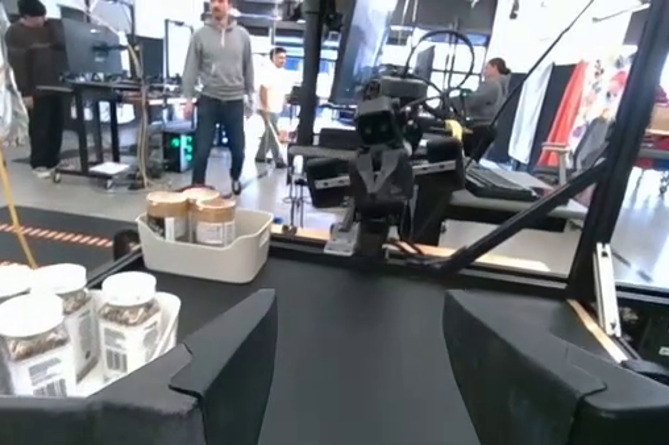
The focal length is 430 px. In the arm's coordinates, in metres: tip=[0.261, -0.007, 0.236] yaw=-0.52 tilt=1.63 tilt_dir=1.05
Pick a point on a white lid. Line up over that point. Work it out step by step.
White lid: pixel (29, 315)
Where the gripper would land: below the picture
Gap right in the picture: about -0.222 m
Gap up in the picture: about 0.191 m
Picture right, in the arm's axes = (cos(yaw), sin(yaw)) = (cos(-0.52), sin(-0.52)) = (0.868, -0.497)
Picture up, in the arm's axes = (-sin(yaw), cos(yaw)) = (0.497, 0.868)
Move = gap right * picture right + gap up * picture up = -0.222 * (0.868, -0.497) + 0.191 * (0.497, 0.868) = (-0.098, 0.276) m
Target = tip + move = (0.261, -0.007) + (-0.098, 0.276) = (0.163, 0.269) m
Length of the move = sqrt((-0.098)^2 + 0.276^2) = 0.293 m
Already lined up (within 0.02 m)? 0.293 >= 0.02, so no
